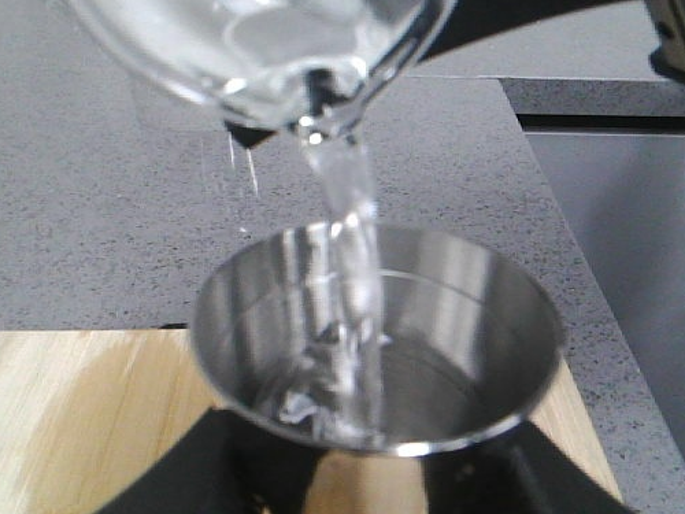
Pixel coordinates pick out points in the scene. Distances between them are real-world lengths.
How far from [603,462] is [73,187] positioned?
38.7 centimetres

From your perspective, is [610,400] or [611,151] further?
[611,151]

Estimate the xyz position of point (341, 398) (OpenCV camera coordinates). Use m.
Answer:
(0.000, 0.023, 0.110)

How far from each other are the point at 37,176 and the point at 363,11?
1.530 ft

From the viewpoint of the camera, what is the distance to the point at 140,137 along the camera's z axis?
553 millimetres

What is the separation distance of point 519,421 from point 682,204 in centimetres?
79.1

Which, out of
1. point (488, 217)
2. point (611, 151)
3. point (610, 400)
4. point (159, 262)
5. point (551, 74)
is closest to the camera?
point (610, 400)

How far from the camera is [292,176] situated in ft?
1.659

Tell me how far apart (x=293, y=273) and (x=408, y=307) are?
0.067ft

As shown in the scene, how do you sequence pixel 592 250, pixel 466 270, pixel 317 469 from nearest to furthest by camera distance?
pixel 317 469 → pixel 466 270 → pixel 592 250

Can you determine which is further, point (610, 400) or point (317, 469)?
point (610, 400)

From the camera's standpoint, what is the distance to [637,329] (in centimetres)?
89.2

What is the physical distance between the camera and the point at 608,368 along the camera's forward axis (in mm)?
342

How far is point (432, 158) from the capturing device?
53.2 cm

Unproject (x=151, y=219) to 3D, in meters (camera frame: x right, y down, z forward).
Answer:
(-0.126, -0.025, 0.453)

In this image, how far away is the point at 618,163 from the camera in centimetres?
74.7

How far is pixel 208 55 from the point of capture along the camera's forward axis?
84 mm

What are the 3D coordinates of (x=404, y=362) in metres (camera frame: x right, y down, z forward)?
(0.010, 0.018, 0.113)

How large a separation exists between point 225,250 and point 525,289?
34.3 centimetres

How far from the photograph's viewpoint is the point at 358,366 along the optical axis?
11.0 centimetres

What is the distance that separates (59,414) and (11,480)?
0.033m

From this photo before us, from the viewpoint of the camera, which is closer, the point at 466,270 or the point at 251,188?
the point at 466,270

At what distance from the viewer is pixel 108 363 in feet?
1.045
